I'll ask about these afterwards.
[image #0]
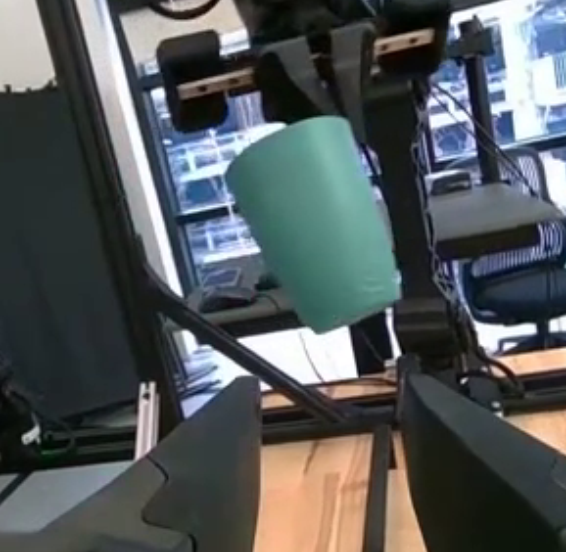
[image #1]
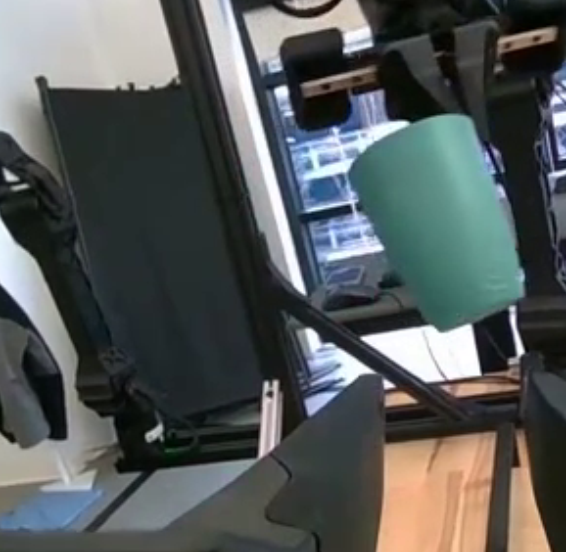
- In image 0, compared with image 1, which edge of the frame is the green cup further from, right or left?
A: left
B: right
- B: right
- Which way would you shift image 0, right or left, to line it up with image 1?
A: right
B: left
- A: right
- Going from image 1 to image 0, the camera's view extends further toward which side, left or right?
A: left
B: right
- B: right
